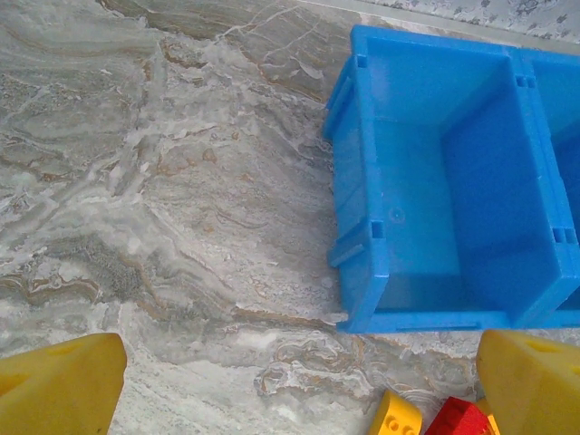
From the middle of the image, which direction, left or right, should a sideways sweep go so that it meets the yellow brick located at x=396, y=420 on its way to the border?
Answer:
right
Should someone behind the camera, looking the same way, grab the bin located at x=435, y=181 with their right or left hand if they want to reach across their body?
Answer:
left
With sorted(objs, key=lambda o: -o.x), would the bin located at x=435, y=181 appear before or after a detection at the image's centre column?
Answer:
before
